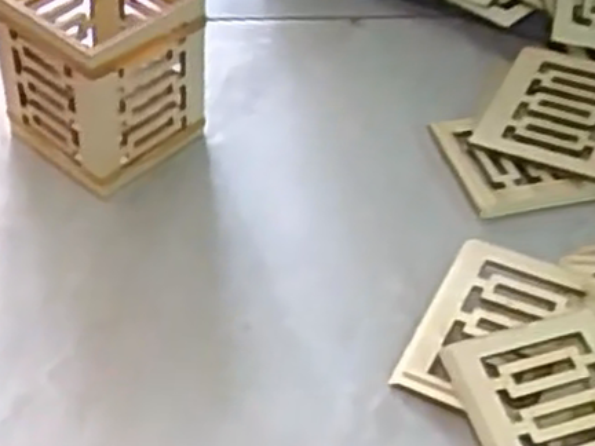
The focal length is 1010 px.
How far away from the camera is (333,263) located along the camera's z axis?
1.443ft

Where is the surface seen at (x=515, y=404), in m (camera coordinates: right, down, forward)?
(0.081, 0.067, 0.379)

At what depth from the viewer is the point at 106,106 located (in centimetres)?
43.3

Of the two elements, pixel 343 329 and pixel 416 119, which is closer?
pixel 343 329

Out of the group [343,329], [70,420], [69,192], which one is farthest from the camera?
[69,192]

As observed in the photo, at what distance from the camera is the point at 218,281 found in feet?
1.385

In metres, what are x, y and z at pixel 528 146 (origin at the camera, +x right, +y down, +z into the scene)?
(0.109, -0.036, 0.483)

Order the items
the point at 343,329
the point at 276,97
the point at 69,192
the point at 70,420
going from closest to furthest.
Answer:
the point at 70,420 → the point at 343,329 → the point at 69,192 → the point at 276,97

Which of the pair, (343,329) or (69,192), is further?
(69,192)

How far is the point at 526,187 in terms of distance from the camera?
47.1 cm

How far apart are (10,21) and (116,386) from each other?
162mm

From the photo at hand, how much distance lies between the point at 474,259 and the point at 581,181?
78 millimetres

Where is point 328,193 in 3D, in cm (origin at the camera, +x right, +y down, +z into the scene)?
(1.4, -1.4, 47.0)

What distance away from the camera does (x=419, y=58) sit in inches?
21.35

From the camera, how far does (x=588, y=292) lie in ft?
1.366

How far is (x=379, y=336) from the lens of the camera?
0.414 m

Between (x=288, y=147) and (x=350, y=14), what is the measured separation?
11.6 cm

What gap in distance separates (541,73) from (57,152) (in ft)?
0.794

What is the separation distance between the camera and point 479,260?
430mm

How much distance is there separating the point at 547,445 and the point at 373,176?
0.522 ft

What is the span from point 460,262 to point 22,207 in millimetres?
198

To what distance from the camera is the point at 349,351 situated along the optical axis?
0.406 metres

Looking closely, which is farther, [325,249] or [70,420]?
[325,249]
